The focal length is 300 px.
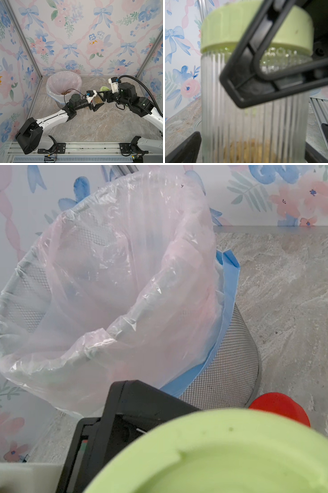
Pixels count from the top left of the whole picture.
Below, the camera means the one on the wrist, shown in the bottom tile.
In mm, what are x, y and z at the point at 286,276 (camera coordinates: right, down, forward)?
(236, -96, 556)

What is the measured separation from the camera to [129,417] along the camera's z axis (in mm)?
147

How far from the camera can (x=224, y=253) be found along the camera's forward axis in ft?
1.214

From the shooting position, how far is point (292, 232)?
2.004 ft

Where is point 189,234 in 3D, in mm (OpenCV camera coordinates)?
(25, -77, 274)

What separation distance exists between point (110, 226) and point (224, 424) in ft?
1.443

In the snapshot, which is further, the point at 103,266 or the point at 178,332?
the point at 103,266

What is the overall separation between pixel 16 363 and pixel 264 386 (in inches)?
13.08

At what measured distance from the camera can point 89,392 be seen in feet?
0.985

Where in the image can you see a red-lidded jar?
[280,405]

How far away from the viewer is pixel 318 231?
573 mm

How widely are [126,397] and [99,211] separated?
1.190ft

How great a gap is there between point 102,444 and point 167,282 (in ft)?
0.494

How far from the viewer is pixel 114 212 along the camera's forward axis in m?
0.455

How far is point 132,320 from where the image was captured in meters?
0.260

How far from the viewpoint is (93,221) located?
467 mm

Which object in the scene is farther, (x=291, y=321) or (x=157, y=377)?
(x=291, y=321)

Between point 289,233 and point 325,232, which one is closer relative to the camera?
point 325,232
